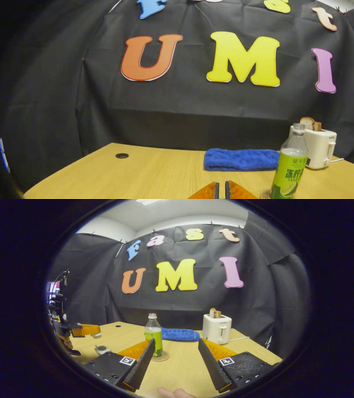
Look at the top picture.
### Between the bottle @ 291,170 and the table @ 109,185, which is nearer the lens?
Pretty sure it's the bottle.

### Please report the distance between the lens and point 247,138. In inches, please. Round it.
That's 21 in.

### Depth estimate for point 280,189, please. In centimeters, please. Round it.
17 cm.

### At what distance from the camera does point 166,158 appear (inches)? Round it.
About 19 in from the camera.

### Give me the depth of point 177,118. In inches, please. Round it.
The camera is 24 in from point 177,118.

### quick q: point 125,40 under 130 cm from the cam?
yes

